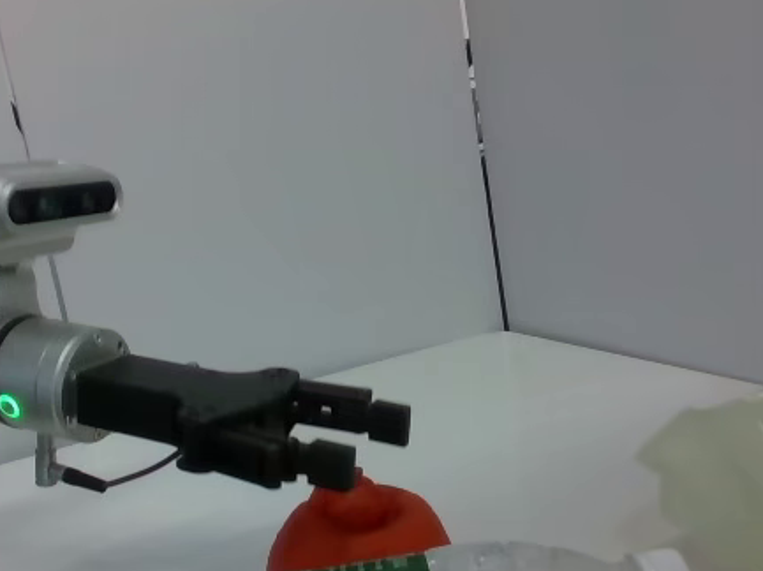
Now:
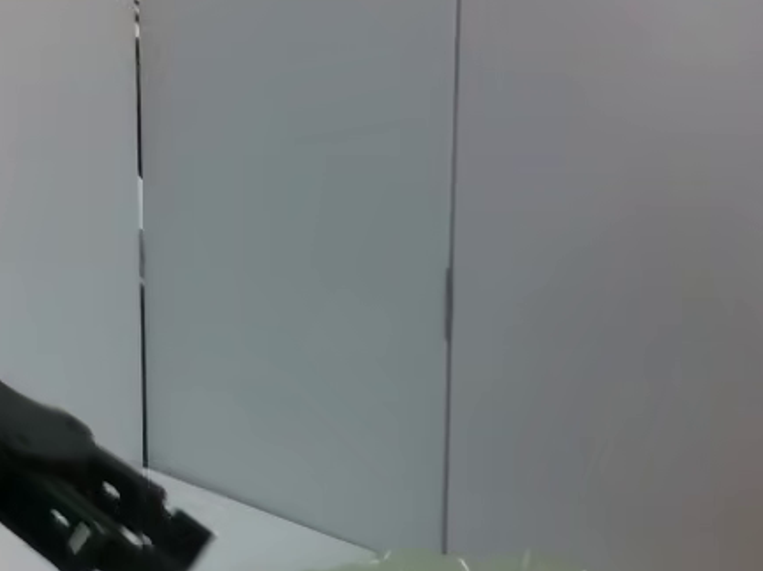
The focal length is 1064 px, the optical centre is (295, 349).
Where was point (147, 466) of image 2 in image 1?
[500, 328]
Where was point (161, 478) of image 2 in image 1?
[516, 338]
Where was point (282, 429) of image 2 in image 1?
[642, 270]
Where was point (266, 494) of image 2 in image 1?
[632, 340]
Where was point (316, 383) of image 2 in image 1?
[675, 216]
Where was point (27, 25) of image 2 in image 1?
out of view
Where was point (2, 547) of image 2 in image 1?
hidden
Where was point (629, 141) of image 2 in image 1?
out of view
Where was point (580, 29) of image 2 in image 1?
out of view
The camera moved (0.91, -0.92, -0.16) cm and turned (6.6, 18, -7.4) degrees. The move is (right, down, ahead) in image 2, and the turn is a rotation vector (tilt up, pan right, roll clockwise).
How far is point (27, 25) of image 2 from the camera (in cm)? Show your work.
In image 1: out of view, so can't triangulate
Depth ≈ 89.8 cm
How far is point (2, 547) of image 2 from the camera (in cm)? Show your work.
In image 1: hidden, so can't triangulate
Depth ≈ 78.9 cm
